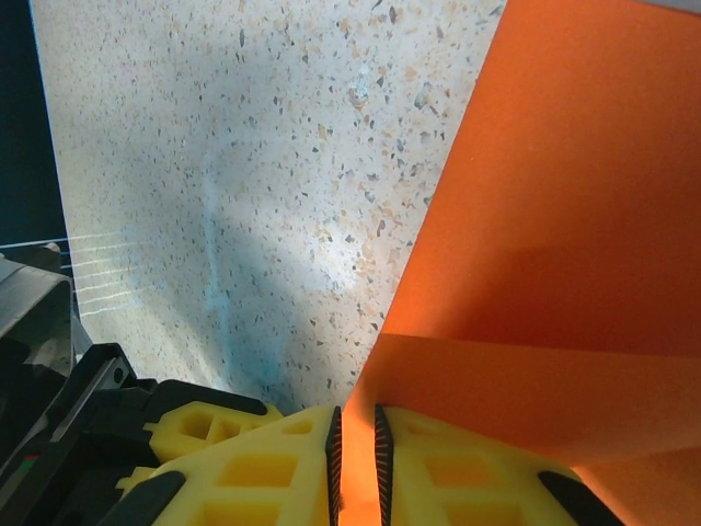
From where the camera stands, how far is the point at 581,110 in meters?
0.072

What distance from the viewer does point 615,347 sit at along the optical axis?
0.076 m

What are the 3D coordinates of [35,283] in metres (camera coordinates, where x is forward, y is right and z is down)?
(0.102, -0.076, 0.004)

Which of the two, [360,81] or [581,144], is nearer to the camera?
[581,144]

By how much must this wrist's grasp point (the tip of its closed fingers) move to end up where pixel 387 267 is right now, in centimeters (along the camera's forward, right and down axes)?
(2.6, 0.8, -3.4)

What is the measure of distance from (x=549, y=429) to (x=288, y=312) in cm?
9.9

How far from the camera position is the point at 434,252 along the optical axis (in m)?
0.099

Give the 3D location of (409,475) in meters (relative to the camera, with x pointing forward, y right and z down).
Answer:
(0.062, 0.008, 0.030)

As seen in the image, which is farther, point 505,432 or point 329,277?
point 329,277

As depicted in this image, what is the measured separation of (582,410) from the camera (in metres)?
0.081

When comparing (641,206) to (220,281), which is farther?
(220,281)

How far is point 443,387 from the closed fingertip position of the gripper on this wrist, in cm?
2.2

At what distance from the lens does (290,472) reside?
66 millimetres

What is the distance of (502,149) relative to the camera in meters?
0.082

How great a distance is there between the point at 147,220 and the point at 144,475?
178mm

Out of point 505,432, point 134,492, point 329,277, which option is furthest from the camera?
point 329,277

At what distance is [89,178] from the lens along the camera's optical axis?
35.3 centimetres

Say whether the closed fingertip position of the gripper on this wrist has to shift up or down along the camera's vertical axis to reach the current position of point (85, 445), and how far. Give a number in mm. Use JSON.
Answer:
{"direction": "down", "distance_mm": 21}

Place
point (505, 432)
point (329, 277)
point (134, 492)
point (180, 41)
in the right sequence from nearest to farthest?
point (134, 492)
point (505, 432)
point (329, 277)
point (180, 41)

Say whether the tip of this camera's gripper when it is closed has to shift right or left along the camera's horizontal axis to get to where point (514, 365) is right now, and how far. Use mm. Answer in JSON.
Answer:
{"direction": "right", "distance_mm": 33}

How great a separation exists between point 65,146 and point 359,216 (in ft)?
1.331

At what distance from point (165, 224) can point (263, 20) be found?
13.9 centimetres

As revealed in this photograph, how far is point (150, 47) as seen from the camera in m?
0.212

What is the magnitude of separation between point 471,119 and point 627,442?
0.067m

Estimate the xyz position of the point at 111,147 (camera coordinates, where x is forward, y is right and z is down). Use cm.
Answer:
(29.2, -16.6, -8.3)

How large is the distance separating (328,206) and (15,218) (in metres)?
0.538

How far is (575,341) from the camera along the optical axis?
0.080 metres
